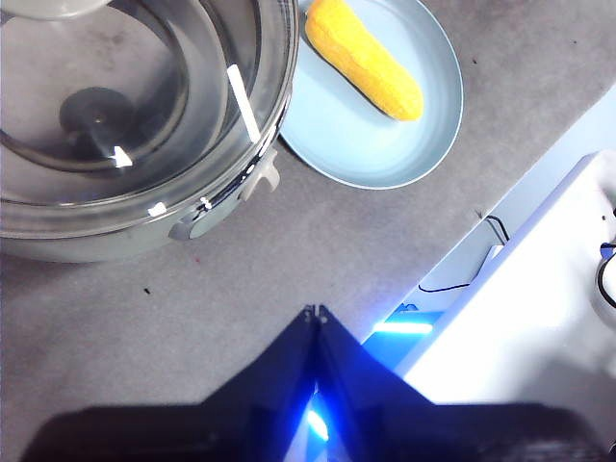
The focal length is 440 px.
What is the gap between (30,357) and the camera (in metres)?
0.299

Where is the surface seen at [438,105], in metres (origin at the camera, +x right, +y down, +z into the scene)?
(0.116, -0.119, 0.413)

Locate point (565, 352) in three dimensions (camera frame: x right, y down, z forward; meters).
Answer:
(0.246, 0.119, 0.432)

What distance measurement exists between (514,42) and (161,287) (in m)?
0.431

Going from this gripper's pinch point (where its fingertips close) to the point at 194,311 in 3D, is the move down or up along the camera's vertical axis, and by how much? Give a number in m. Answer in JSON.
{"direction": "down", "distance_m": 0.035}

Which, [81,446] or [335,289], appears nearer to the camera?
[81,446]

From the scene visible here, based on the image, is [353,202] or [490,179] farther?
[490,179]

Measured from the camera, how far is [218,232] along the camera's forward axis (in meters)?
0.347

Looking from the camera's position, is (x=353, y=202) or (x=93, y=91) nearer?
(x=93, y=91)

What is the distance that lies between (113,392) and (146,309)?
6.1 centimetres

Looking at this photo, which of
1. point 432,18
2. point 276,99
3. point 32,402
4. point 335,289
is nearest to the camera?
point 276,99

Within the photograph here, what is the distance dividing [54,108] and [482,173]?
14.62 inches

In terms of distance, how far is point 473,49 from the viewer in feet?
1.473

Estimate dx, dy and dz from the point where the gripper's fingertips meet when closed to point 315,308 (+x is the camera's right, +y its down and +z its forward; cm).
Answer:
(0.0, 3.4, 21.1)

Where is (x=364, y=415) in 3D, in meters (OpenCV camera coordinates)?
(0.008, 0.029, 0.068)

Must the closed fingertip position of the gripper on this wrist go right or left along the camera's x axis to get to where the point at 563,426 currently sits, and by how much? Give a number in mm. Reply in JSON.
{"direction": "right", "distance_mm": 30}

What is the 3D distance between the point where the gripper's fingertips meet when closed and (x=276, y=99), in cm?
14.4

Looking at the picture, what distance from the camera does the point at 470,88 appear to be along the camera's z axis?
44.3cm

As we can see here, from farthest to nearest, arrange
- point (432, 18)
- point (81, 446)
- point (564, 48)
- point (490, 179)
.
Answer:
point (564, 48) > point (490, 179) > point (432, 18) > point (81, 446)

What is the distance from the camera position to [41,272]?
309 mm

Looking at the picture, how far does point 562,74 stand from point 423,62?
0.186m

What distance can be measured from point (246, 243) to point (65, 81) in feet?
0.559

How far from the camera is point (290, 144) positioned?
14.11 inches

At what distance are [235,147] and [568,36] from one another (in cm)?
45.8

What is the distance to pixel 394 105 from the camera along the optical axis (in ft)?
1.260

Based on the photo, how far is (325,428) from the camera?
10.7cm

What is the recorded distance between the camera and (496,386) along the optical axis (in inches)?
15.89
